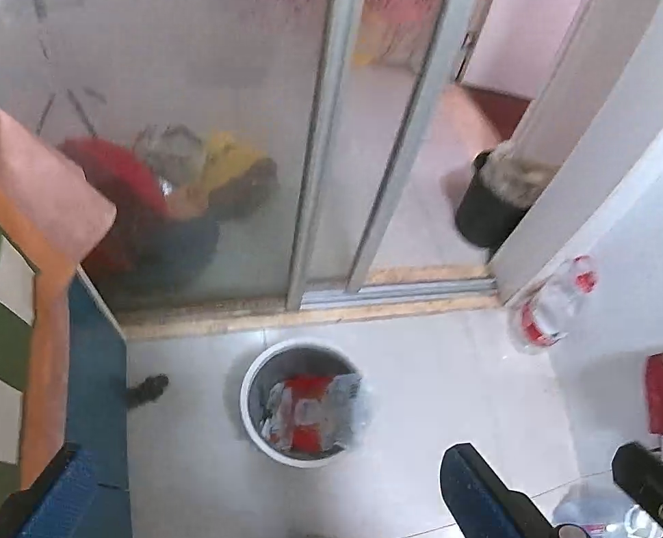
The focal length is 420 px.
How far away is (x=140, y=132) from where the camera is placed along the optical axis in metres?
0.569

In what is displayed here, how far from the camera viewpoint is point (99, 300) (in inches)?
28.58

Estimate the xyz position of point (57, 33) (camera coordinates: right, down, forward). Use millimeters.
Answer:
(-326, -318, 388)

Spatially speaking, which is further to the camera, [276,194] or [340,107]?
[276,194]

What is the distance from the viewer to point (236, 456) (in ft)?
2.942

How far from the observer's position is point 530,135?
1244 millimetres

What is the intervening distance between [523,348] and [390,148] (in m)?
0.789

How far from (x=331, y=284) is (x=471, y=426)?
0.555m

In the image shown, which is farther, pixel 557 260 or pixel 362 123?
pixel 557 260

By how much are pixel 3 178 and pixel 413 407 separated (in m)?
1.020

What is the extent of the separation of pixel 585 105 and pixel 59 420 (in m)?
1.377

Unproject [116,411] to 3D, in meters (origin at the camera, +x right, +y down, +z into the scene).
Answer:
(-0.434, 0.284, 0.736)

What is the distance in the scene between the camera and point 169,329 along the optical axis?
1.038 m

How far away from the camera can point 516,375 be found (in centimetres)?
115.4

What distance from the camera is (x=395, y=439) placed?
99.4cm

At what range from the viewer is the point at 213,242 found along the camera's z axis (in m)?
0.854

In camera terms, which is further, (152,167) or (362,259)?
(362,259)

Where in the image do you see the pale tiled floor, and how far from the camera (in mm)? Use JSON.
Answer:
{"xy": [434, 407], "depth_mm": 1057}

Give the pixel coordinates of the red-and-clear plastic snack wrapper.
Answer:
(315, 407)
